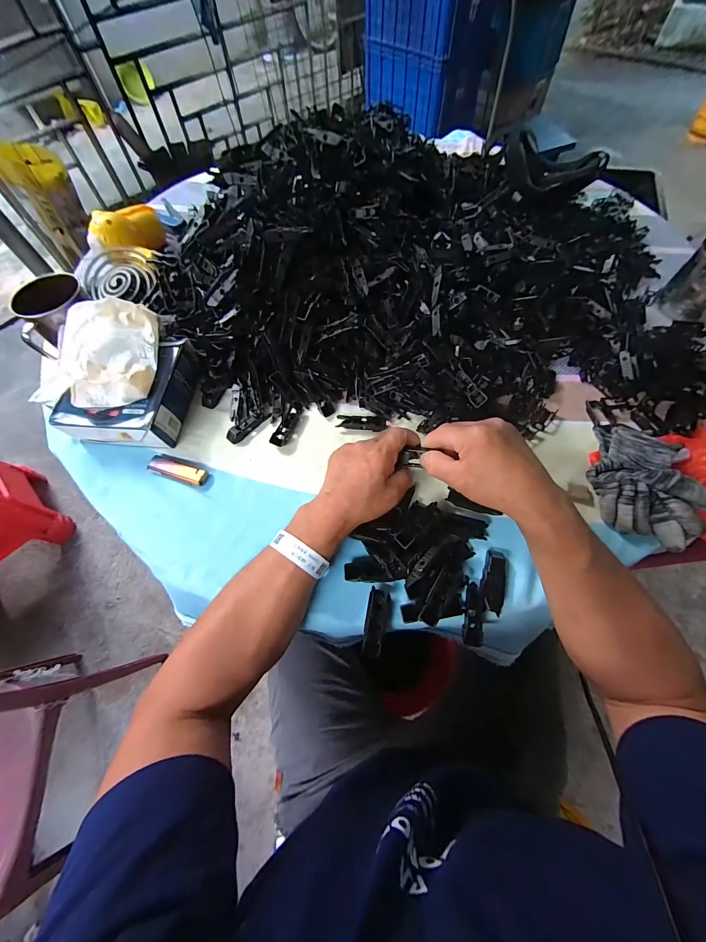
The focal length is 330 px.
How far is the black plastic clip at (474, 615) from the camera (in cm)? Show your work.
Opposite edges: (475, 582), (471, 648)
True size: about 6.9 cm
Apparent size = sqrt((475 - 471)^2 + (648 - 582)^2) = 66 px
Depth = focal length * true size / apparent size = 330 * 6.9 / 66 = 34.5 cm
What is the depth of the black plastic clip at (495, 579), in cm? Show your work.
Opposite edges: (496, 550), (491, 613)
True size: about 6.8 cm
Apparent size = sqrt((496 - 491)^2 + (613 - 550)^2) = 63 px
Depth = focal length * true size / apparent size = 330 * 6.8 / 63 = 35.6 cm
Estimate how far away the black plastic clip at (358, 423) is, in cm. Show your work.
Opposite edges: (337, 422), (387, 425)
True size: about 6.9 cm
Apparent size = sqrt((387 - 337)^2 + (425 - 422)^2) = 50 px
Depth = focal length * true size / apparent size = 330 * 6.9 / 50 = 45.5 cm
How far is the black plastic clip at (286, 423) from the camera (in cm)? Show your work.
Opposite edges: (298, 404), (276, 447)
True size: about 6.5 cm
Apparent size = sqrt((298 - 276)^2 + (447 - 404)^2) = 48 px
Depth = focal length * true size / apparent size = 330 * 6.5 / 48 = 44.7 cm
